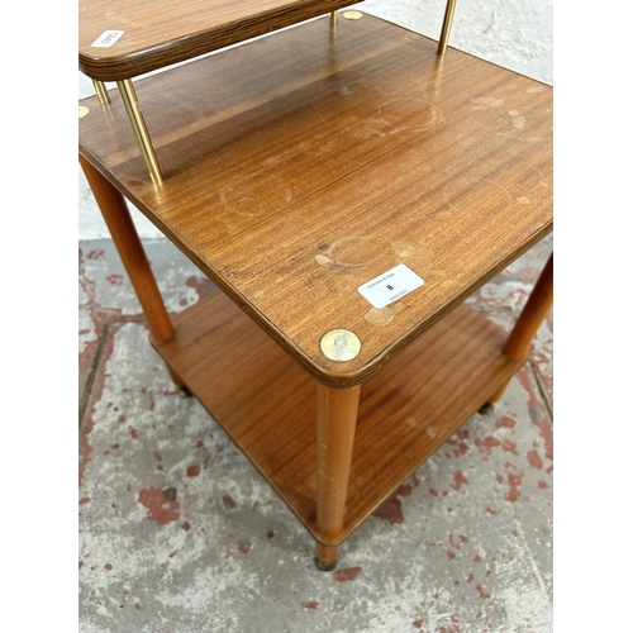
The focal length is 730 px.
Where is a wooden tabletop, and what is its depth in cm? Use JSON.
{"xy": [338, 179], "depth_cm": 90.8}
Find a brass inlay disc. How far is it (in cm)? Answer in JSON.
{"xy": [339, 344], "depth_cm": 74.5}
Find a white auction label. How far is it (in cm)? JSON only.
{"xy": [390, 286], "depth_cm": 79.2}
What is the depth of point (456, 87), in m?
1.048
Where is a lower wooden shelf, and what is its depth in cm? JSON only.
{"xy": [291, 399], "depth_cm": 124.2}
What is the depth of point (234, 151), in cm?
94.8
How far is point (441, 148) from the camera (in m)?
0.945
